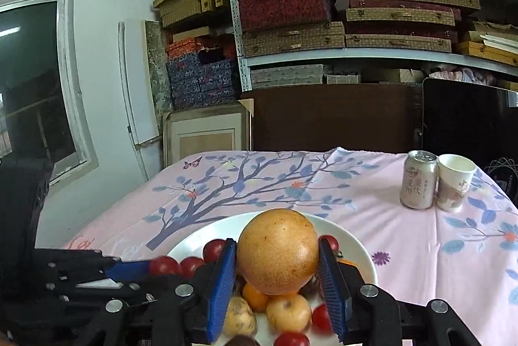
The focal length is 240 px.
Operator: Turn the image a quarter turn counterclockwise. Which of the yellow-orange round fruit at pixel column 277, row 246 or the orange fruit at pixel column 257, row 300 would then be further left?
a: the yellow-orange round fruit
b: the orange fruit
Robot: a
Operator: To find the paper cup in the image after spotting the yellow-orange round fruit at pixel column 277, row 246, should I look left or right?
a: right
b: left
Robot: a
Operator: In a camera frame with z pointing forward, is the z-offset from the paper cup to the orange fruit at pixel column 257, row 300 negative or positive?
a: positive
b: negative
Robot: b
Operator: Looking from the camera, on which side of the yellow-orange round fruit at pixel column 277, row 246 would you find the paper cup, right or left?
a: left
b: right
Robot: b
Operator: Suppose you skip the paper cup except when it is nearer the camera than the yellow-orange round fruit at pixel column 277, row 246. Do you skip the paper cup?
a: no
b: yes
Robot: b
